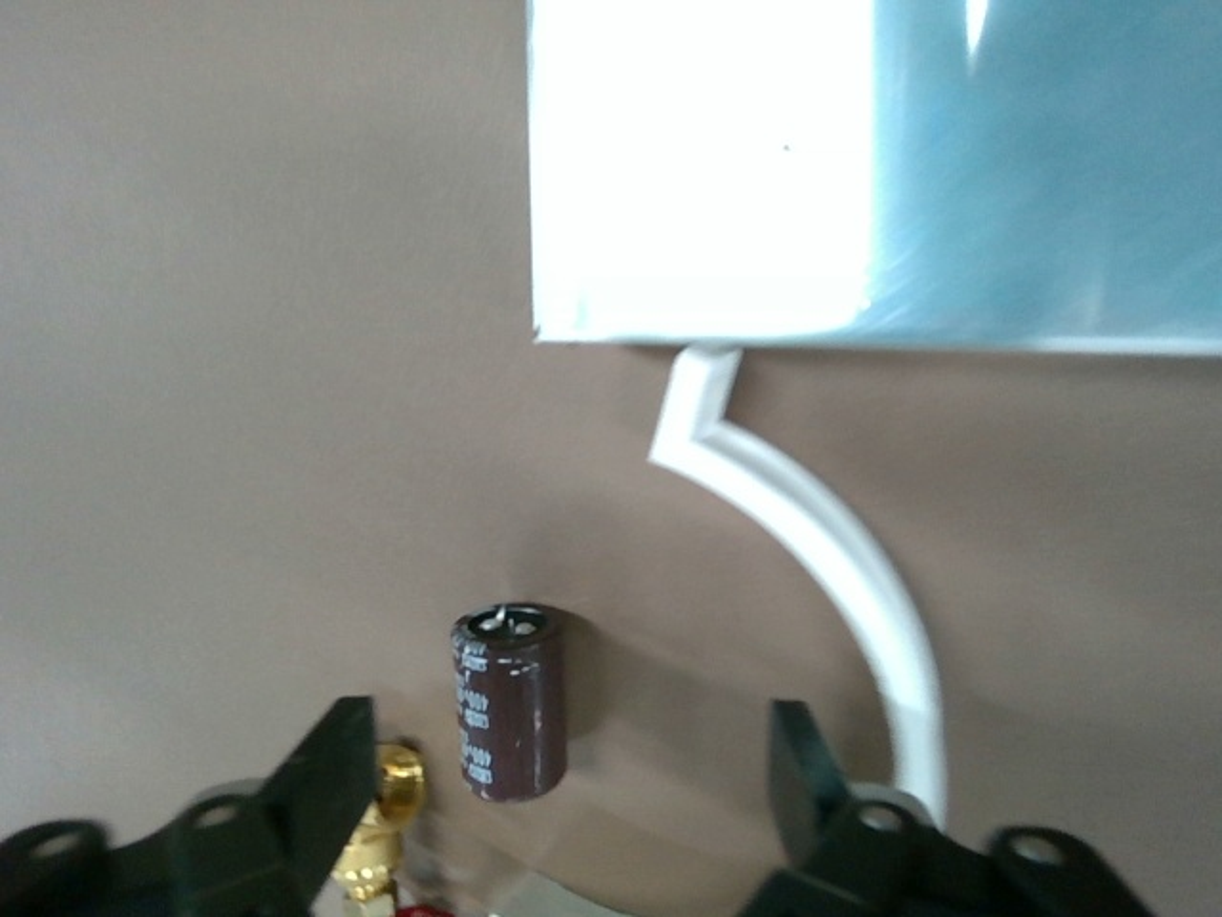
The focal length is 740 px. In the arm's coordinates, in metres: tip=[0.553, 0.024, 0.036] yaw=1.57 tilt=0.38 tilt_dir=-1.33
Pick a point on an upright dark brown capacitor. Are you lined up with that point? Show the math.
Upright dark brown capacitor: at (510, 702)
Where the gripper would land: (634, 669)
Gap right in the image ≈ -0.021 m
Gap up in the image ≈ 0.001 m
Image right, in the arm's axes = (cos(yaw), sin(yaw)) = (cos(1.57), sin(1.57)) = (0.001, 1.000)
Image up, in the arm's axes = (-sin(yaw), cos(yaw)) = (-1.000, 0.001)
Move = gap right * image right + gap up * image up = -0.021 * (0.001, 1.000) + 0.001 * (-1.000, 0.001) = (-0.001, -0.021) m
Goal = tip + move = (0.553, 0.024) + (-0.001, -0.021) = (0.552, 0.003) m
Distance to move = sqrt((-0.001)^2 + (-0.021)^2) = 0.021 m
Lined up (within 0.02 m)? 0.021 >= 0.02, so no
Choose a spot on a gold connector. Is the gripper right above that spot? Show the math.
Gold connector: at (384, 841)
Where the gripper would land: (634, 669)
Gap right in the image ≈ -0.077 m
Gap up in the image ≈ -0.063 m
Image right, in the arm's axes = (cos(yaw), sin(yaw)) = (cos(1.57), sin(1.57)) = (0.001, 1.000)
Image up, in the arm's axes = (-sin(yaw), cos(yaw)) = (-1.000, 0.001)
Move = gap right * image right + gap up * image up = -0.077 * (0.001, 1.000) + (-0.063) * (-1.000, 0.001) = (0.063, -0.077) m
Goal = tip + move = (0.553, 0.024) + (0.063, -0.077) = (0.616, -0.053) m
Distance to move = sqrt(0.063^2 + (-0.077)^2) = 0.099 m
Lined up (within 0.02 m)? 0.099 >= 0.02, so no
